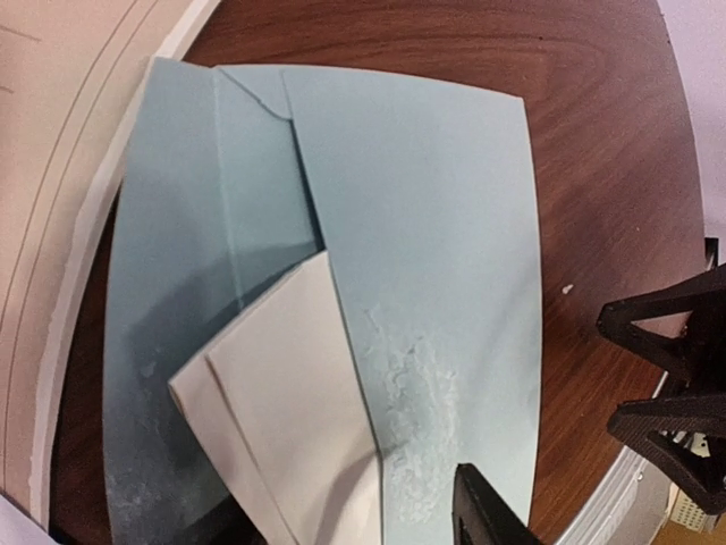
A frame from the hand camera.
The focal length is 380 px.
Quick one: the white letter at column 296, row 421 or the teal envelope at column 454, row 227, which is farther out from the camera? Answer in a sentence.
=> The teal envelope is further away.
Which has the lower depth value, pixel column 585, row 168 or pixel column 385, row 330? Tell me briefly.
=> Pixel column 385, row 330, I think.
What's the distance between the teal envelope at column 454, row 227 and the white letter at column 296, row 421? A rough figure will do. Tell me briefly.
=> About 7 centimeters.
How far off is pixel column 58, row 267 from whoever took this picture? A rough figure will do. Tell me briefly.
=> Looks like 6 centimeters.
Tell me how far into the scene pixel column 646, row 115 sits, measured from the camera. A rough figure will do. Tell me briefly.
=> 21 centimeters, roughly.
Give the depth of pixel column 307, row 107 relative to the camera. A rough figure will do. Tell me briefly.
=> Close to 9 centimeters.
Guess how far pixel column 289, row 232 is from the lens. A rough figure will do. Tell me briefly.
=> 9 centimeters, roughly.
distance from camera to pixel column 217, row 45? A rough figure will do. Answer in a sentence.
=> The depth is 7 centimeters.
